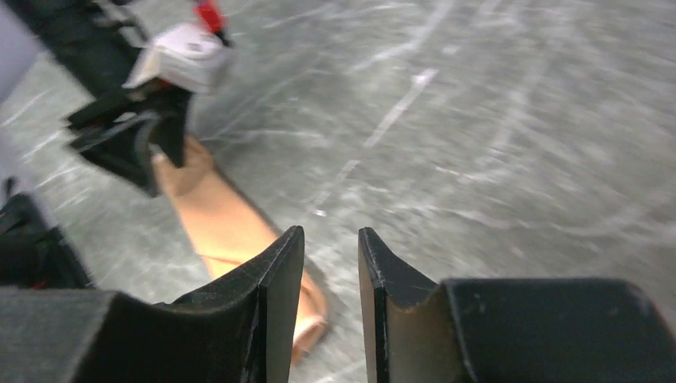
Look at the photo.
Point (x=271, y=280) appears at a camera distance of 0.093 m.
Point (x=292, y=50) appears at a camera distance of 0.385 m.
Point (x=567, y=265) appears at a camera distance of 0.271 m.
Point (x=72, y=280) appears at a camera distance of 0.416 m.
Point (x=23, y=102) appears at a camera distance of 0.516 m.
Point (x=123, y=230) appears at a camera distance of 0.414 m.
